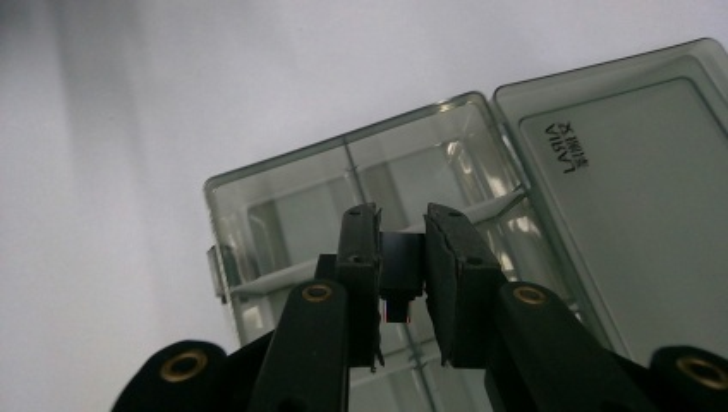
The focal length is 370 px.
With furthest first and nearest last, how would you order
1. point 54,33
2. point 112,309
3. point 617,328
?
point 54,33, point 112,309, point 617,328

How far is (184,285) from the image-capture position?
0.638ft

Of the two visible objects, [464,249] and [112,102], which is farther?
[112,102]

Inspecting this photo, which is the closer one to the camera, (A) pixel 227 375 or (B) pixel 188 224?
(A) pixel 227 375

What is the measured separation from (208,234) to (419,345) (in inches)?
4.87

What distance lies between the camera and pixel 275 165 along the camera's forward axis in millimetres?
166

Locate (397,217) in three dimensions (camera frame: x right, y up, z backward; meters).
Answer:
(0.018, -0.006, -0.195)

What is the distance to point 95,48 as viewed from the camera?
0.235 metres

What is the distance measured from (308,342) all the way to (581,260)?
0.169 m

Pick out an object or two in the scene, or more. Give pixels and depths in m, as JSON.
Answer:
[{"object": "box", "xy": [301, 224], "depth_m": 0.198}]

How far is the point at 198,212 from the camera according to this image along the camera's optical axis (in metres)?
0.204

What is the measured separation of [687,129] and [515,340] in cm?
20.7

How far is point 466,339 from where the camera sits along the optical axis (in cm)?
7.2

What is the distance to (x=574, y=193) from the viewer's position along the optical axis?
0.184 meters

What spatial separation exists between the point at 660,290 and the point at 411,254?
0.508 ft

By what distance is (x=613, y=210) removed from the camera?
0.604 feet

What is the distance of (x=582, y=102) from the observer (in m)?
0.189

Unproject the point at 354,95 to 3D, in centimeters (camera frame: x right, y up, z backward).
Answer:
(-0.5, 6.4, -21.5)
